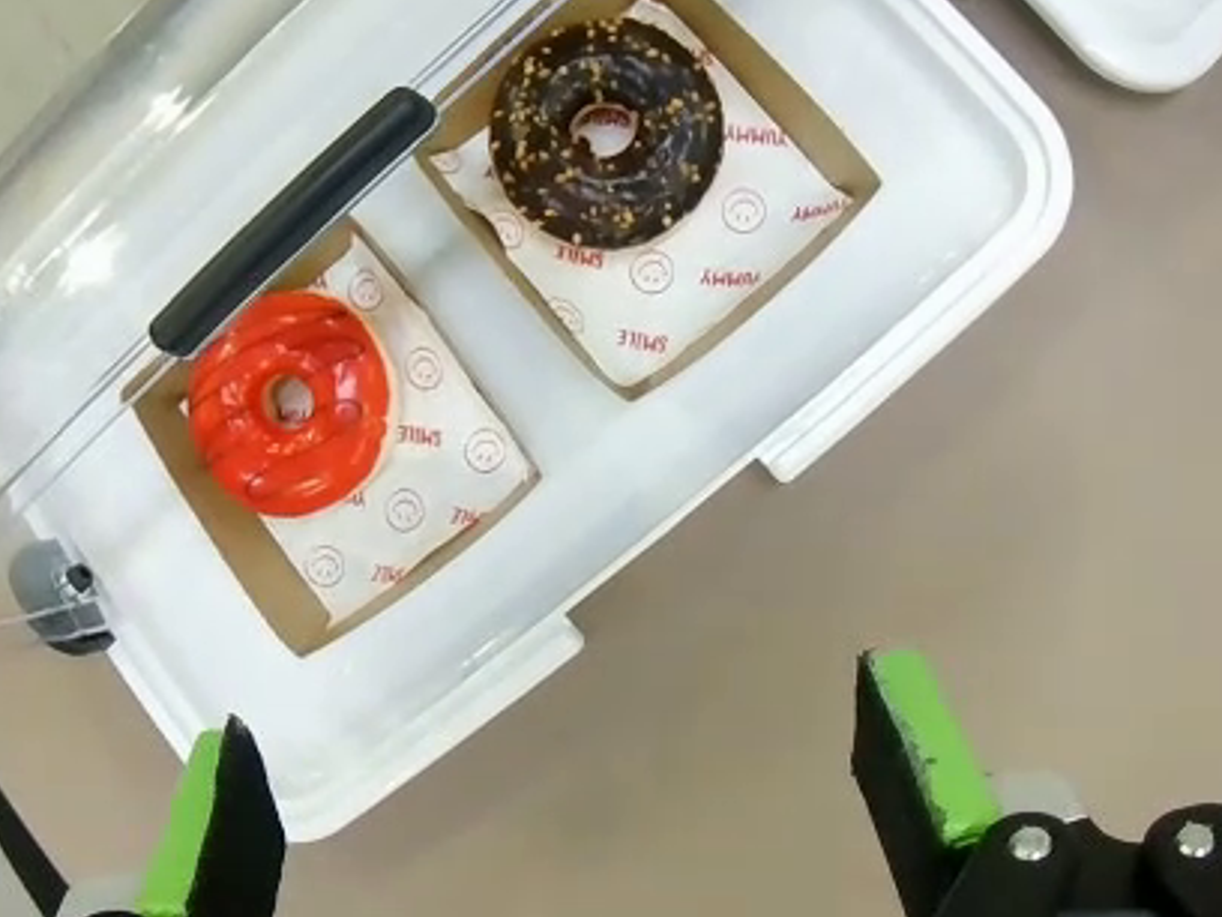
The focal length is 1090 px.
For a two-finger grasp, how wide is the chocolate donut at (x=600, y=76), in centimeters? approx. 9.2 centimeters
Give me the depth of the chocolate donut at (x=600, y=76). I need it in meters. approx. 0.412 meters
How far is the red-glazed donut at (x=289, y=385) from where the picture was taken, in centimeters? approx. 45.2 centimeters
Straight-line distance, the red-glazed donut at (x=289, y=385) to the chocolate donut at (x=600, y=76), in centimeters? approx. 18.0 centimeters
